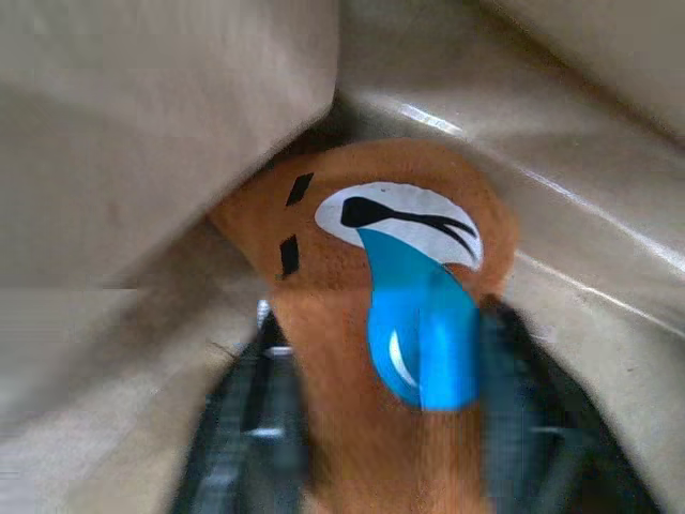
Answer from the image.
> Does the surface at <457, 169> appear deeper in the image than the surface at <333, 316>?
Yes
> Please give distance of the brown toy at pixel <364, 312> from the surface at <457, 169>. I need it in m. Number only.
0.053
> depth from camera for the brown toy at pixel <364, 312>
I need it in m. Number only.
0.084
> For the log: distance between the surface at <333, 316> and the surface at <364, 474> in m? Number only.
0.030
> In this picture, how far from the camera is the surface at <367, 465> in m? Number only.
0.079
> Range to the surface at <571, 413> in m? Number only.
0.072
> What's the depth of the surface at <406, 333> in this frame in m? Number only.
0.084
